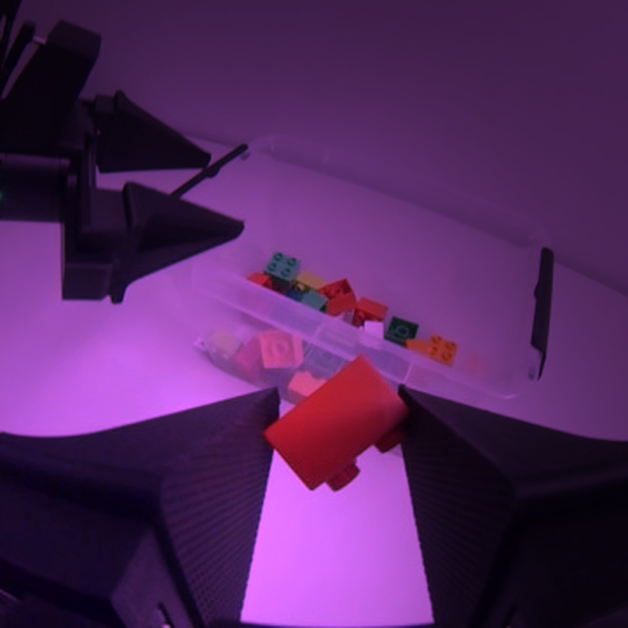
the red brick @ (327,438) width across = 20 millimetres
